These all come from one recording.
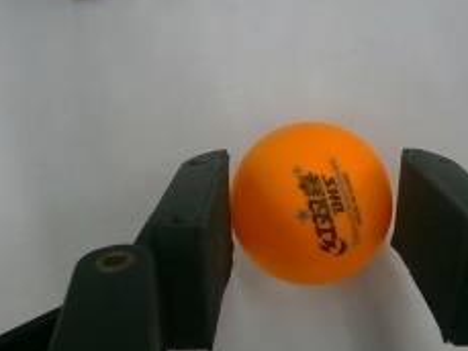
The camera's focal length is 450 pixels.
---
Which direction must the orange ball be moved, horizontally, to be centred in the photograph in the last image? left
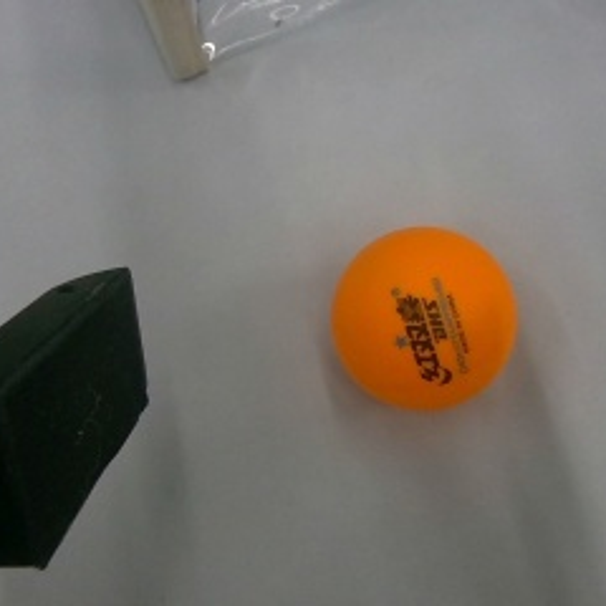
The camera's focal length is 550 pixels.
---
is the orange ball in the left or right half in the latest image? right
